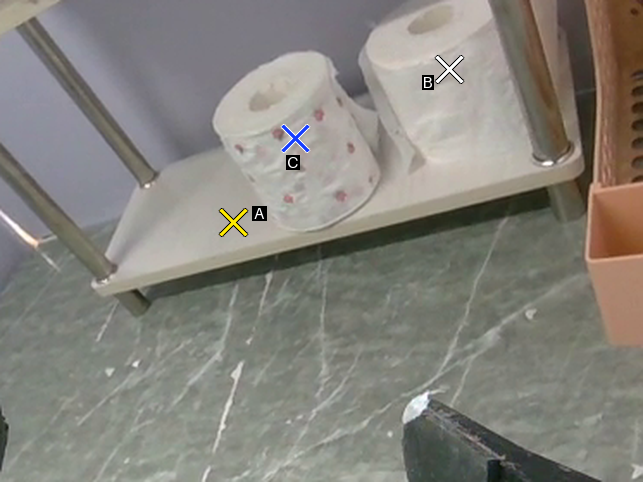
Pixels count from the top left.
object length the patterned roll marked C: 6.0 inches
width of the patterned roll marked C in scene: 4.1 inches
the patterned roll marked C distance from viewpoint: 21.2 inches
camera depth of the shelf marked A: 27.2 inches
